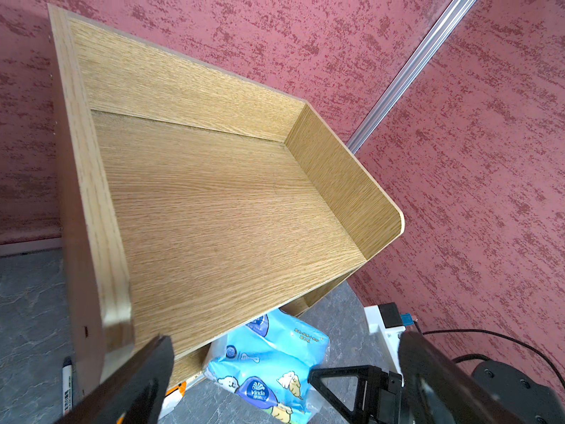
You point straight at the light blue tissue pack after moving 0.025 meters left and 0.198 meters down.
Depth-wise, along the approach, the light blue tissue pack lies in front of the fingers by 0.109 meters.
